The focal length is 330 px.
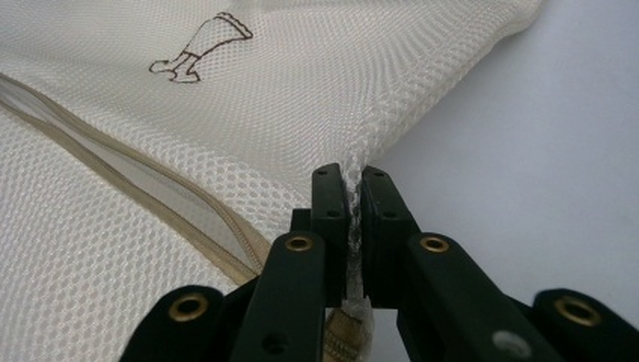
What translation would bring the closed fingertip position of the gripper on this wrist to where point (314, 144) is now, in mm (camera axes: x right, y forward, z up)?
(-11, 62, 26)

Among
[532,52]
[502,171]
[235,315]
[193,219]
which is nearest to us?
[235,315]

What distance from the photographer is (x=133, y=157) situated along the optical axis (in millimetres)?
156

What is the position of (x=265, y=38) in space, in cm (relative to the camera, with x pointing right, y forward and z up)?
(-4.0, 24.7, 10.7)

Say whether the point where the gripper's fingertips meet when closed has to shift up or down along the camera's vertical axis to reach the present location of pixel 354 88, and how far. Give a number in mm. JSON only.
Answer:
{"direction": "up", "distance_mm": 60}

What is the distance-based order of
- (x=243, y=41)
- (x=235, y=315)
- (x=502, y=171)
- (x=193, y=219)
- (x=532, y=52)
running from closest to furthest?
(x=235, y=315) → (x=193, y=219) → (x=502, y=171) → (x=532, y=52) → (x=243, y=41)

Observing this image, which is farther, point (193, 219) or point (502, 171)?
point (502, 171)

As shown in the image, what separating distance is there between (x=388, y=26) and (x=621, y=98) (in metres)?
0.135

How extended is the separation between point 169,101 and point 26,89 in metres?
0.079

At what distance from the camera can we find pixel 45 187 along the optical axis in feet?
0.527

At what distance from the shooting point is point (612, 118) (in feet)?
0.550

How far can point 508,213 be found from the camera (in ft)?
0.481

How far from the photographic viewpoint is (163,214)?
0.133 meters

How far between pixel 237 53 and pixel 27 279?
18.6 centimetres

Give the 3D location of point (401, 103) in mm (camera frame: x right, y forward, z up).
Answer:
(36, 143, 34)

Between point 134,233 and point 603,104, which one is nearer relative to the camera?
point 134,233

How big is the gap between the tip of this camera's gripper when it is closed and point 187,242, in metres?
0.061

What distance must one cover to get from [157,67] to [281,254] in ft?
0.796

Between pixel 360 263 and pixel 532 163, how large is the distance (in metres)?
0.121

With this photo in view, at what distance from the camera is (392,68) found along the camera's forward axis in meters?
0.184

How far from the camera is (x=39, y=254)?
0.135 meters

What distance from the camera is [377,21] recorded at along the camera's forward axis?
0.716 feet

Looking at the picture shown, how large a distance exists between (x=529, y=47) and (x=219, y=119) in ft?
0.656

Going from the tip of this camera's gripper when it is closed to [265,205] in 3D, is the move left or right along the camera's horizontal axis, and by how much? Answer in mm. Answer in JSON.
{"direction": "left", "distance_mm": 27}

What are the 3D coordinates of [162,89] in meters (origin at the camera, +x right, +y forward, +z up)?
(-0.110, 0.229, 0.064)

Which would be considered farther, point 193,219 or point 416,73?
point 416,73

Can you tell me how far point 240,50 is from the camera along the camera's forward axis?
246 mm
